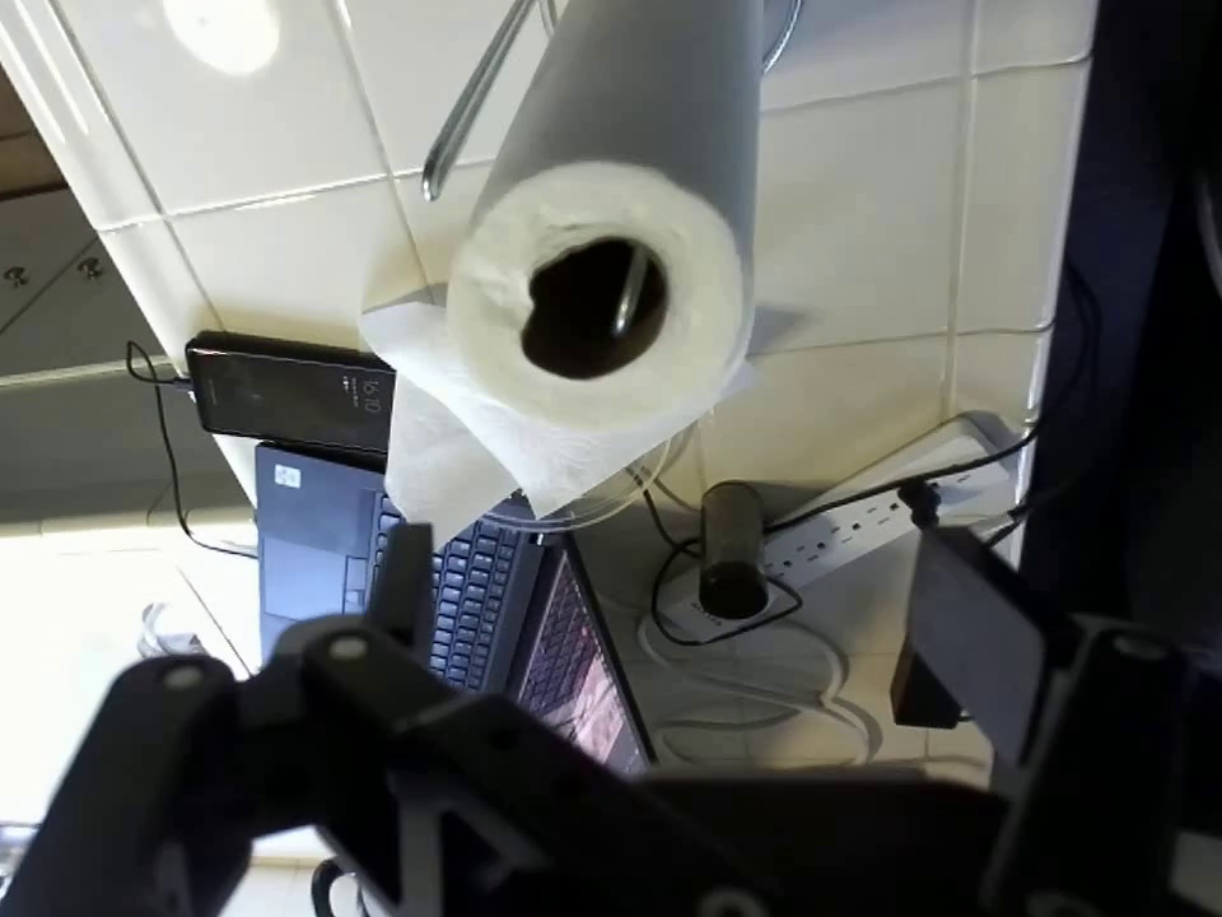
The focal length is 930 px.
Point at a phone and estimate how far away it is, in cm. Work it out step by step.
Position in the image: (293, 392)
Edges: (193, 380), (391, 407)
Size in the image = √((391 − 193)² + (407 − 380)²) = 200 px
True size ≈ 14.2 cm
Distance from the camera = focal length × true size / size in the image = 930 × 14.2 / 200 = 66.0 cm
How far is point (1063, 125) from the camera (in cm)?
46.3
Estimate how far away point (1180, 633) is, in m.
0.895
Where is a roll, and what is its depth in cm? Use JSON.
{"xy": [616, 199], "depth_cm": 22.8}
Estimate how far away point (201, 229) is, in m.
0.587
